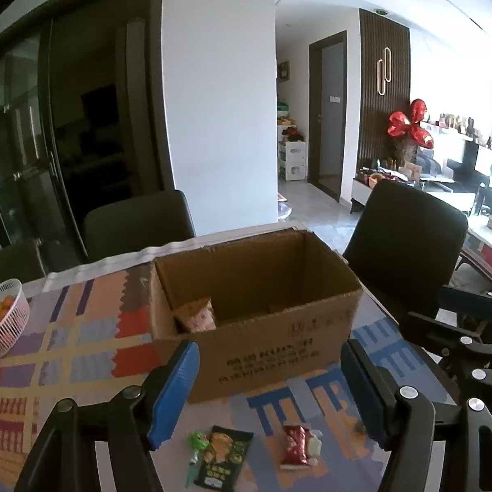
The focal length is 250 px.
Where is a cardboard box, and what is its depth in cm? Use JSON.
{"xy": [285, 297], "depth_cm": 43.3}
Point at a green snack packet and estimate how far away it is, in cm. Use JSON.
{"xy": [223, 458], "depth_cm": 23.6}
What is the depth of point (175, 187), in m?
1.24
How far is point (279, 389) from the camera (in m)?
0.32
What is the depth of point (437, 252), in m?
0.60
